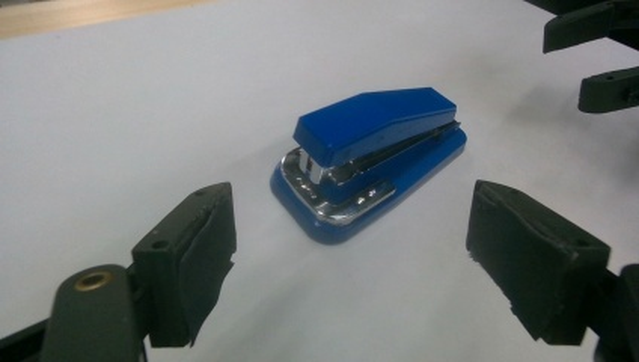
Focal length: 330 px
> From the camera, how far is the spot at (449, 159) in metres? A rough figure will do. Leave out the unit.
0.22
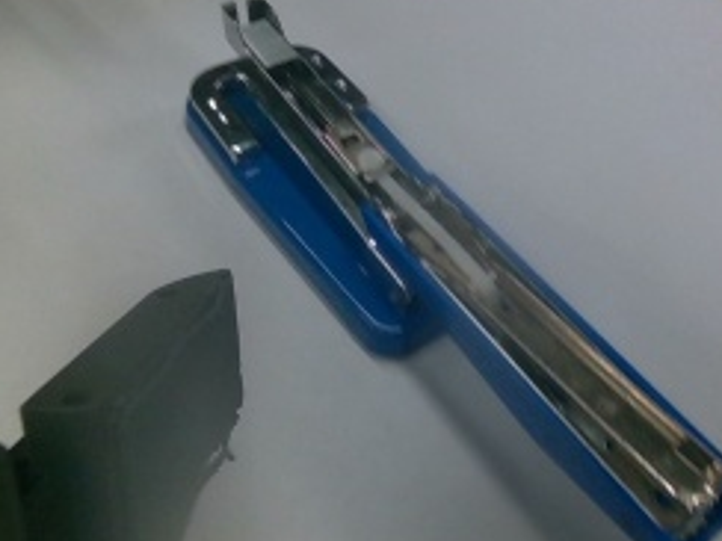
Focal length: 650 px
> From the camera, how far is the spot at (403, 539) in metres? A rough figure will do. Leave out the unit.
0.15
